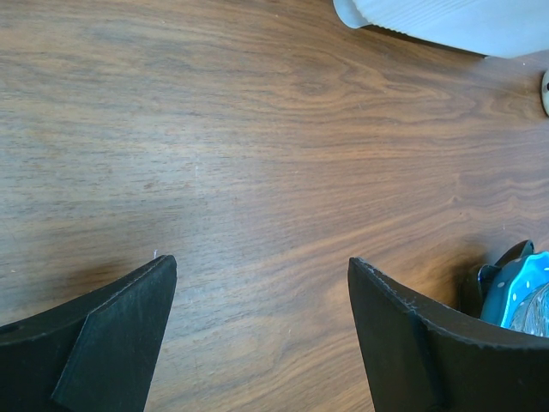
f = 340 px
Query: How far is pixel (529, 207) from me, looking through this camera? Report lengths in cm.
Result: Somewhere near 50.4 cm.
Query: Pixel (303, 253) — depth? Report lengths in cm.
Result: 26.1 cm or so.
Query: pixel (507, 222) or pixel (115, 142) nearer to camera
Result: Pixel (115, 142), by the look of it.
Query: Which of pixel (455, 194) and pixel (363, 21) is the camera farther from?
Result: The more distant is pixel (455, 194).
Query: what is distance between pixel (507, 222) and pixel (363, 21)
Report lengths in cm.
Result: ~35.6 cm
Query: distance from camera to pixel (184, 21)? Report lengths in cm.
Result: It's about 20.9 cm away.
Query: Pixel (455, 194) is how far from pixel (303, 253)? Report lengths in cm.
Result: Roughly 22.9 cm in a straight line.
